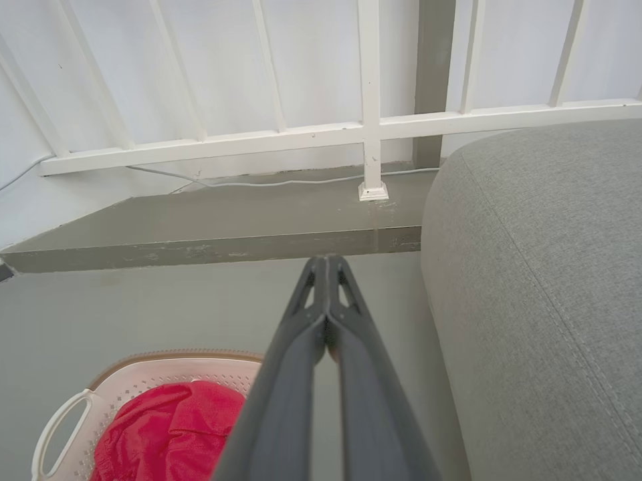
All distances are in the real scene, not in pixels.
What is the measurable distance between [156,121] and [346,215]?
0.670 metres

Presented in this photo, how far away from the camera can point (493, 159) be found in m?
0.390

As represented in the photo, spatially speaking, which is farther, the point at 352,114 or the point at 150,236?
the point at 352,114

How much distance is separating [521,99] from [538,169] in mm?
659

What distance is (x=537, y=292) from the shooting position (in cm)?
25.4

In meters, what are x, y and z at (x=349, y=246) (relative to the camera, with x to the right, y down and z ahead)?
(0.066, 0.013, 0.759)

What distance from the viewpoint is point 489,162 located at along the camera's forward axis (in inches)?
15.39

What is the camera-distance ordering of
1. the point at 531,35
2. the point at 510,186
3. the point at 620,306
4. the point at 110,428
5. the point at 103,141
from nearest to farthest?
the point at 620,306 < the point at 510,186 < the point at 110,428 < the point at 531,35 < the point at 103,141

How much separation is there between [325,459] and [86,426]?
0.312 meters

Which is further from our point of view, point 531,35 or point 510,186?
point 531,35

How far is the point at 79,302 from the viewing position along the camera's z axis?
0.766m

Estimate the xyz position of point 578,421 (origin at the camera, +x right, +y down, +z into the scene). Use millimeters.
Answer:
(151, 106, 189)

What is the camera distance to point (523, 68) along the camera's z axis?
80.8 centimetres

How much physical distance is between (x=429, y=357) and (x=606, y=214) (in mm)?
361

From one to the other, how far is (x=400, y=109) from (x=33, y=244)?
3.559ft

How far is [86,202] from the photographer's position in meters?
0.935

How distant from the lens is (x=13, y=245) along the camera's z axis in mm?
856

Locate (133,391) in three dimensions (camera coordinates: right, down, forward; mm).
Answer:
(-269, 218, 461)

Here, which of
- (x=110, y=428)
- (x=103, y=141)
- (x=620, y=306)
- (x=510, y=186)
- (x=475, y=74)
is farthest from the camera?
(x=103, y=141)

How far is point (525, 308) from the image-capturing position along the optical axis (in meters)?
0.255

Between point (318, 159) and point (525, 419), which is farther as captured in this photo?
point (318, 159)

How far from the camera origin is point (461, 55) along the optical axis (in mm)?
803

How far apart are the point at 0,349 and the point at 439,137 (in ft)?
3.877
